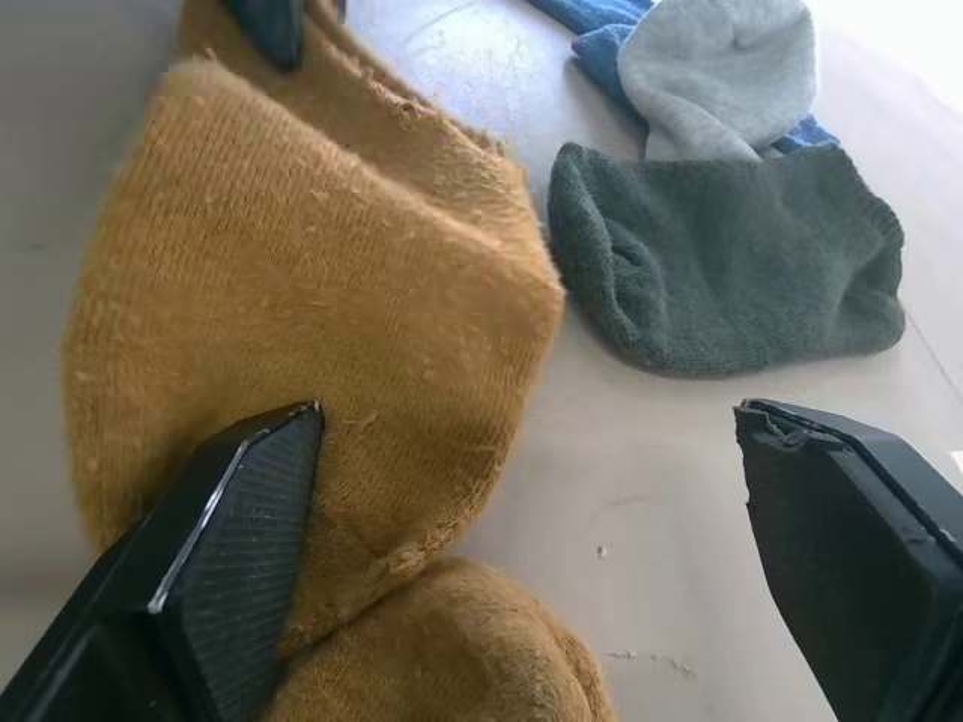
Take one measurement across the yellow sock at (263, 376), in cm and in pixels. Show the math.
Physical size ≈ 7.3 cm
Opposite edges: (65, 400), (550, 343)
Size in the image = √((550 − 65)² + (400 − 343)²) = 488 px
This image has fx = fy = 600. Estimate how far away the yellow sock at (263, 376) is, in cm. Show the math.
Depth = focal length × physical size / size in the image = 600 × 7.3 / 488 = 9.0 cm
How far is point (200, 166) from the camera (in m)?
0.085
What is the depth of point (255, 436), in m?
0.074
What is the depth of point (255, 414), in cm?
8.8
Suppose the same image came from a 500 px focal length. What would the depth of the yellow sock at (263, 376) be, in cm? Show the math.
Depth = focal length × physical size / size in the image = 500 × 7.3 / 488 = 7.5 cm
